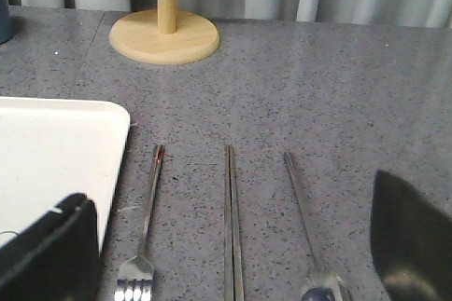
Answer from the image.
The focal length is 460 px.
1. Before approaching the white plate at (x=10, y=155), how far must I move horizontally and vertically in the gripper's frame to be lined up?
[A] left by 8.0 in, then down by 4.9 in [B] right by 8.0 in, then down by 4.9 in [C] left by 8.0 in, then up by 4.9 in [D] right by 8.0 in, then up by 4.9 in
[A] left by 8.0 in, then down by 4.9 in
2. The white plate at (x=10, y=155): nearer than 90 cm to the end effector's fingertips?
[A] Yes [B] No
[A] Yes
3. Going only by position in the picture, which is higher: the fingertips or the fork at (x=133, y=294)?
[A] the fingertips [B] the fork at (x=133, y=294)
[A] the fingertips
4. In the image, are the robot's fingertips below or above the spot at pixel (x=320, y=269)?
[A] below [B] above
[B] above
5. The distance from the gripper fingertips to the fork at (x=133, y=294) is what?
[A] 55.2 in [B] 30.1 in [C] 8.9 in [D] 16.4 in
[C] 8.9 in
